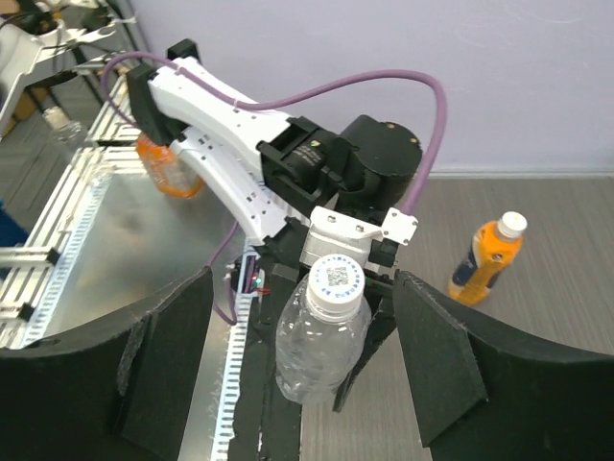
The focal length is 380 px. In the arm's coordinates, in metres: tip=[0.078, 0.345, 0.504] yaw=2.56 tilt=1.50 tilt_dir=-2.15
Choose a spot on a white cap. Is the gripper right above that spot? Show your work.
White cap: at (336, 285)
Spot straight below the gripper: (309, 359)
Gap right in the image ≈ 0.016 m
Gap up in the image ≈ 0.019 m
Image right, in the arm's axes = (cos(yaw), sin(yaw)) = (cos(2.56), sin(2.56)) = (-0.836, 0.549)
Image up, in the arm's axes = (-sin(yaw), cos(yaw)) = (-0.549, -0.836)
Move = gap right × image right + gap up × image up = 0.016 × (-0.836, 0.549) + 0.019 × (-0.549, -0.836) = (-0.024, -0.007) m
Target = tip + move = (0.078, 0.345) + (-0.024, -0.007) = (0.054, 0.338) m
Length of the move = √((-0.024)² + (-0.007)²) = 0.025 m
Lined up (within 0.02 m)? 0.025 ≥ 0.02, so no
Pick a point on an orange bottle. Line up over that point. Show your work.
Orange bottle: at (497, 240)
Spot straight below the gripper: (309, 359)
Gap right in the image ≈ 0.245 m
Gap up in the image ≈ 0.210 m
Image right, in the arm's axes = (cos(yaw), sin(yaw)) = (cos(2.56), sin(2.56)) = (-0.836, 0.549)
Image up, in the arm's axes = (-sin(yaw), cos(yaw)) = (-0.549, -0.836)
Move = gap right × image right + gap up × image up = 0.245 × (-0.836, 0.549) + 0.210 × (-0.549, -0.836) = (-0.320, -0.041) m
Target = tip + move = (0.078, 0.345) + (-0.320, -0.041) = (-0.242, 0.304) m
Length of the move = √((-0.320)² + (-0.041)²) = 0.323 m
Already lined up (within 0.02 m)? 0.323 ≥ 0.02, so no
